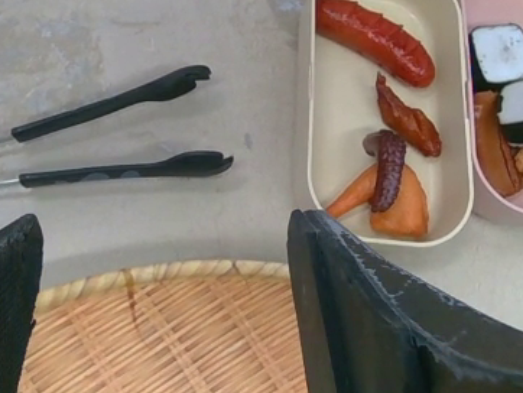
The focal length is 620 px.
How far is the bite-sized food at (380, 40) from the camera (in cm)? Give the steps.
Real size ≈ 9.1 cm
Endpoints: (315, 5), (435, 71)
Apparent size = √((435 - 315)² + (71 - 5)²) = 137 px
Depth = focal length · real size / apparent size = 620 · 9.1 / 137 = 41.2 cm
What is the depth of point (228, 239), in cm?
38.3
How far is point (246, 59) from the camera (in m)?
0.425
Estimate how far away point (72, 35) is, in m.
0.415
